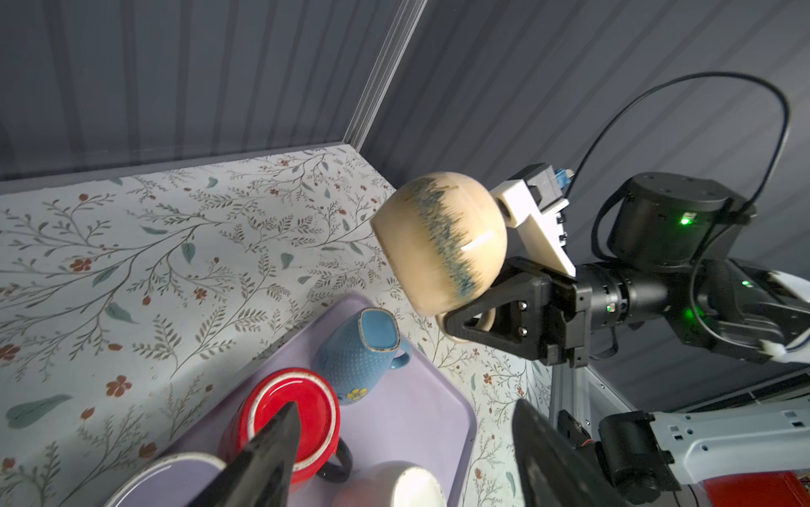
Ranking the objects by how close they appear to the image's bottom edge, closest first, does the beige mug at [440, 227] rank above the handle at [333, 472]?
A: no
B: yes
A
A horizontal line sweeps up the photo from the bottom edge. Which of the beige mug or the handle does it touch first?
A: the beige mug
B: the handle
B
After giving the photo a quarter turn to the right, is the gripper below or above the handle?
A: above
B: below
B
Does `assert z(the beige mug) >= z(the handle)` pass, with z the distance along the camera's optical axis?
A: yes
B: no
B
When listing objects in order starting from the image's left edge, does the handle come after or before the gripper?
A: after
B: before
B
